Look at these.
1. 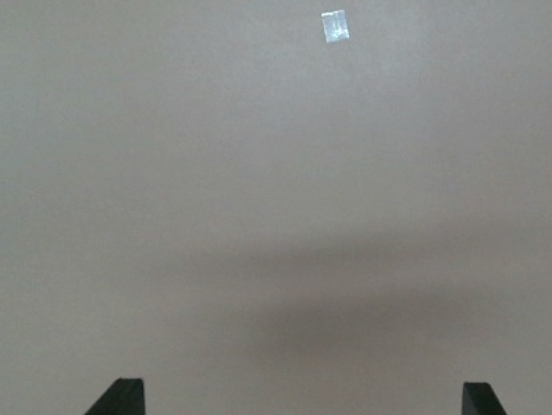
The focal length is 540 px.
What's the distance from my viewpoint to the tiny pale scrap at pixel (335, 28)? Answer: 54.3 cm
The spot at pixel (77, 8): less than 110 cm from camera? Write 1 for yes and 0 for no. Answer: 1
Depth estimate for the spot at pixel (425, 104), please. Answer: 54.5 cm
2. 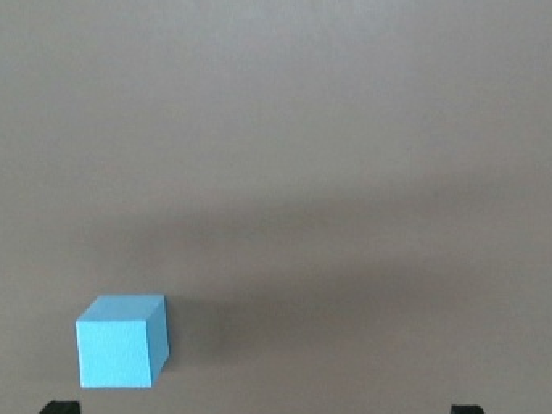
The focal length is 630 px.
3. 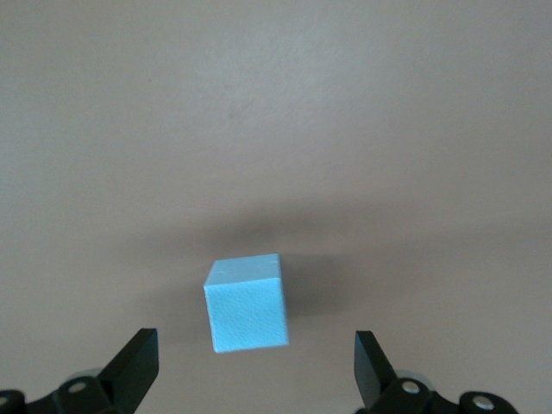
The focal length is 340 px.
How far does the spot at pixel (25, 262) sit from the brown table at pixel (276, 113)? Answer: 25.3 cm
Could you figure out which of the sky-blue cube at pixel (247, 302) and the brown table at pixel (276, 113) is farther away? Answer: The brown table
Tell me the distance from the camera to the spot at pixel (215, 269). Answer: 26.0 cm
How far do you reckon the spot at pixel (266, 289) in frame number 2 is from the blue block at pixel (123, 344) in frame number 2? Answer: 13.3 cm
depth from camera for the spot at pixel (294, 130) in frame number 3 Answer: 27.5 cm
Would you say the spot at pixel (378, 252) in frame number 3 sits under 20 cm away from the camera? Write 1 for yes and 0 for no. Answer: 0
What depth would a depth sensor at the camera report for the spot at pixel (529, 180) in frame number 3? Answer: 28.9 cm
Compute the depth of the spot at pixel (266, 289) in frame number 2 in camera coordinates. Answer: 57.5 cm
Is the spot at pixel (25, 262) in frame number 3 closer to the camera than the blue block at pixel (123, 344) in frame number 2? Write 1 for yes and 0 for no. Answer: 1
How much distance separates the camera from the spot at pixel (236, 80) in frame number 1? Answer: 56.8 cm
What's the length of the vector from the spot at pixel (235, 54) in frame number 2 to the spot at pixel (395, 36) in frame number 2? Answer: 13.5 cm
